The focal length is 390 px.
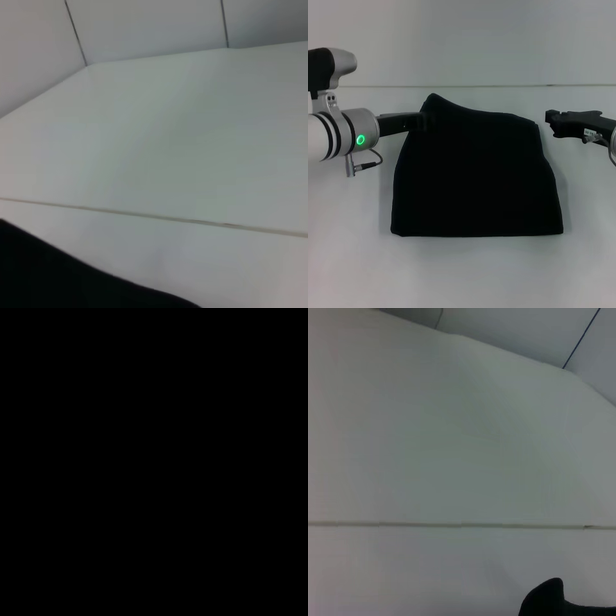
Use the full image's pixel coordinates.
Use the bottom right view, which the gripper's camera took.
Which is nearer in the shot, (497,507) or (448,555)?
(448,555)

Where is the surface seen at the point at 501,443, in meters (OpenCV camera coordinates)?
(0.052, -0.025, 0.515)

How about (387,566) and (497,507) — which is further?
(497,507)

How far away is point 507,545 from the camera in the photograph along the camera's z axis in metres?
0.347

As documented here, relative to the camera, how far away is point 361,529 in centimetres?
28.9

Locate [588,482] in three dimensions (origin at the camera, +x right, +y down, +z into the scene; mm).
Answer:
(170, 27, 534)

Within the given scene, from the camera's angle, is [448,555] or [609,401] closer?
[448,555]

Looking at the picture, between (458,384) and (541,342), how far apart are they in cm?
50.9

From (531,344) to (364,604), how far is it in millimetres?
926

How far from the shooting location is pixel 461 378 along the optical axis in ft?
2.144

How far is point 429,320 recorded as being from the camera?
3.023ft

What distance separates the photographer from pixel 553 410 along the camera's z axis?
730mm

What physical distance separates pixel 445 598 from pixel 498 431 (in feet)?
1.018

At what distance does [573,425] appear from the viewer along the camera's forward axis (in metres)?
0.710

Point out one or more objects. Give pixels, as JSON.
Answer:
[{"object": "dark bump", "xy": [545, 601]}]

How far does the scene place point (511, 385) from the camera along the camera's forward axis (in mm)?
743

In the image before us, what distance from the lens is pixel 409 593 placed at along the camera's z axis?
26.1 centimetres

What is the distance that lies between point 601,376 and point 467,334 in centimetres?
35.9
